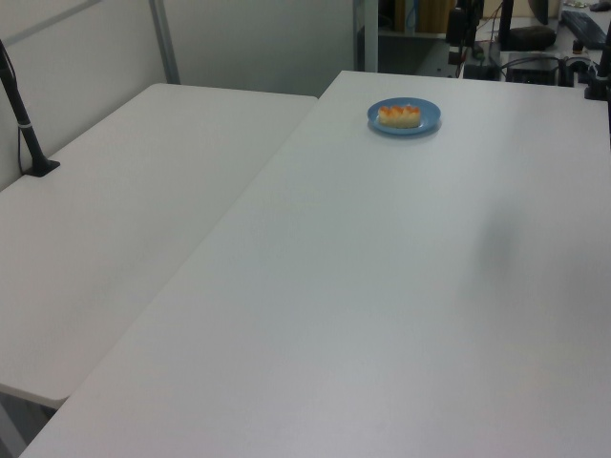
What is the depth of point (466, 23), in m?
1.018
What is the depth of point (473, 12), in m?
1.008
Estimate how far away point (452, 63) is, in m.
1.043
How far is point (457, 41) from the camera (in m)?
0.996
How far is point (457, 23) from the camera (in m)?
0.993
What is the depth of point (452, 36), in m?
1.019
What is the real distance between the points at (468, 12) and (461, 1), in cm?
2.3
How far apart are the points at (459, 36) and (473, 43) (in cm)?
12.8
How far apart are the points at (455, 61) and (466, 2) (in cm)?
9.9
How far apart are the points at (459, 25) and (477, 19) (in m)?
0.104
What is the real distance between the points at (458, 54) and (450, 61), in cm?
1.8
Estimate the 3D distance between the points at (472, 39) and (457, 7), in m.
0.120
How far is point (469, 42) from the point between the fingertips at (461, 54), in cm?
4.4
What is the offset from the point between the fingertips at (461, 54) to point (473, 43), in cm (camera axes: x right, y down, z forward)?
2.7, -2.8, 2.1
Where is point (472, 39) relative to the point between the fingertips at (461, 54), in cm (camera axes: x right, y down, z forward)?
2.5, -3.4, 1.8
